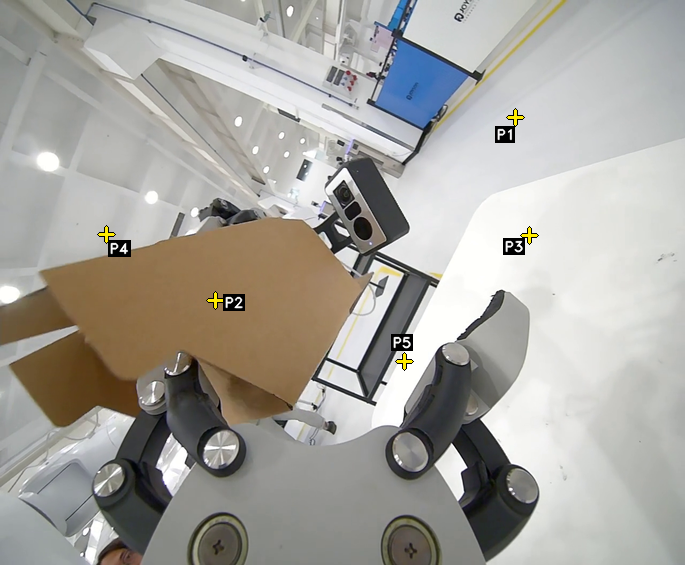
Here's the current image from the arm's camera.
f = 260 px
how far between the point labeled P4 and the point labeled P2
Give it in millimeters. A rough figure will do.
around 4540 millimetres
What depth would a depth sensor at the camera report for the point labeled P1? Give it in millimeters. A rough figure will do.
around 1743 millimetres
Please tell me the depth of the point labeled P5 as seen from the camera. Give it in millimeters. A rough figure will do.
around 600 millimetres
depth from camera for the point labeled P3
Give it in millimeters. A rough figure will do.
around 376 millimetres
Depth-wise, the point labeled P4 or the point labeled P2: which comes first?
the point labeled P2
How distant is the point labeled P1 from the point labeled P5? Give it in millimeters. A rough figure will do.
around 2204 millimetres
